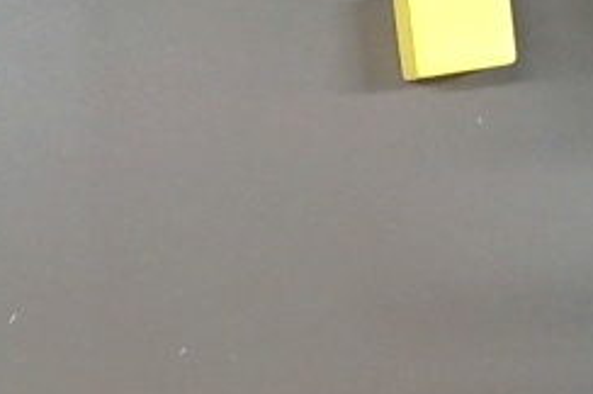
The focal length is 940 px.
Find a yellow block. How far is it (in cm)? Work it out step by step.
Location: (450, 10)
Edges: (398, 29), (511, 13)
Size in the image = sqrt((511 - 398)^2 + (29 - 13)^2) = 114 px
True size ≈ 5.5 cm
Depth = focal length * true size / size in the image = 940 * 5.5 / 114 = 45.4 cm
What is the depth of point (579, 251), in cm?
53.2
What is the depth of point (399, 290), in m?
0.537
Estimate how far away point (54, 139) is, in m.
0.526
